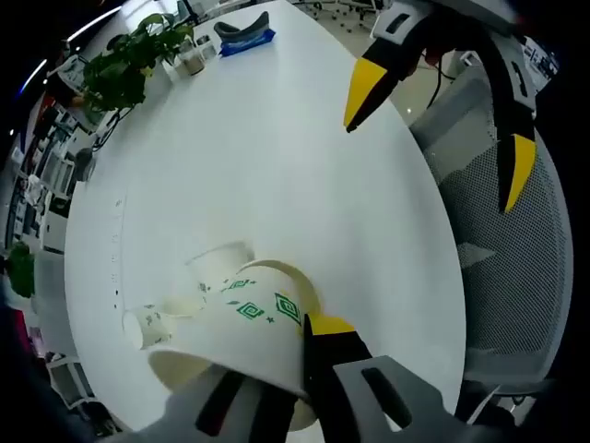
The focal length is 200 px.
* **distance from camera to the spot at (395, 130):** 25.8 cm
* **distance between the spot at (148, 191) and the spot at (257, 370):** 38.8 cm
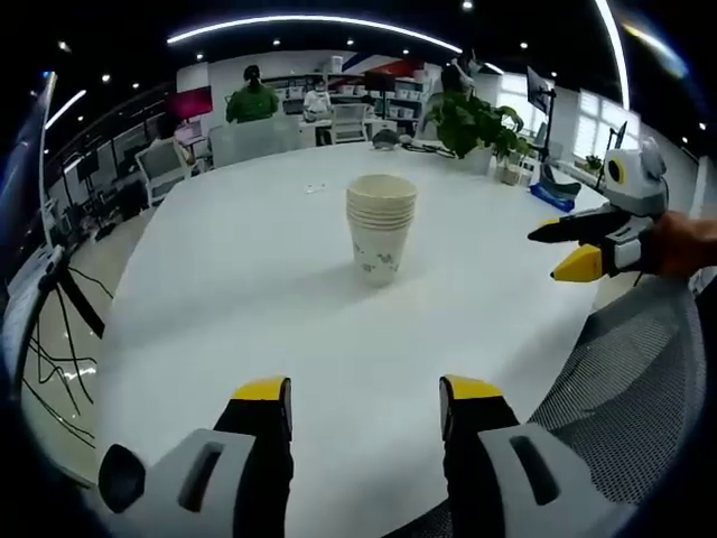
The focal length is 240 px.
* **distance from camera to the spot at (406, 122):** 484.0 cm
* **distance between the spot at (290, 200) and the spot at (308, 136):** 248.2 cm
